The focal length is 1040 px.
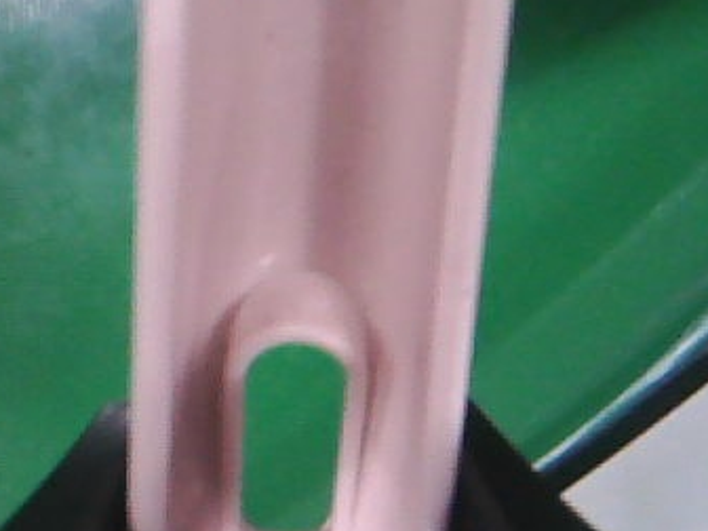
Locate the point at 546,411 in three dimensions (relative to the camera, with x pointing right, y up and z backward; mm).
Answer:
(42, -32, -236)

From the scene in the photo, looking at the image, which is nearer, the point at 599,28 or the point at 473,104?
the point at 473,104

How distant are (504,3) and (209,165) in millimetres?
33

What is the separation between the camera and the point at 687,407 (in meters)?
0.216

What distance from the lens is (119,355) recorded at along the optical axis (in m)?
0.226

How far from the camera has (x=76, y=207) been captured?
201mm

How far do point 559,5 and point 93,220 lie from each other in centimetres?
9.7

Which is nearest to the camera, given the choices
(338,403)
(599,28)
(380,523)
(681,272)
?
(380,523)

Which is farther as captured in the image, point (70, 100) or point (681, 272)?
point (681, 272)

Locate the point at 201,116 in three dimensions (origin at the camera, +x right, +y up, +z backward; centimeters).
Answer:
(-1.5, 1.5, -10.2)

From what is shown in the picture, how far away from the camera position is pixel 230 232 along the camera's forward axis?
108 millimetres

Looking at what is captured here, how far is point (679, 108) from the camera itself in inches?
7.36

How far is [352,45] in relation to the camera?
0.350ft

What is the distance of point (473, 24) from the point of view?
10.2 centimetres

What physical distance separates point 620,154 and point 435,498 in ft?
0.363

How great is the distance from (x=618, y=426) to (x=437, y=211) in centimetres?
14.1

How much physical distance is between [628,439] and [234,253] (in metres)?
0.142

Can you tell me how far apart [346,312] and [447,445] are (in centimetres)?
1.8

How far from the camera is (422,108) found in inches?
4.15

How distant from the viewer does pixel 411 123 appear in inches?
4.17

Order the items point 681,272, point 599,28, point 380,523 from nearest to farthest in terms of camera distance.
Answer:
point 380,523, point 599,28, point 681,272

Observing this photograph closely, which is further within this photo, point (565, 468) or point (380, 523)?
point (565, 468)

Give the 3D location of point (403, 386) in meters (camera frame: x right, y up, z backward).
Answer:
(0.005, -0.012, -0.106)
